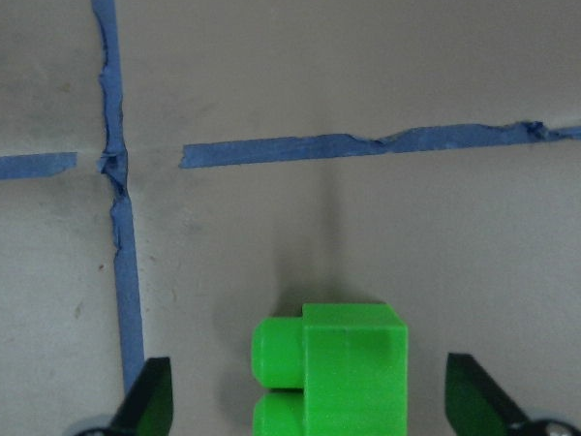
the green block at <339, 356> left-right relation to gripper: Right.
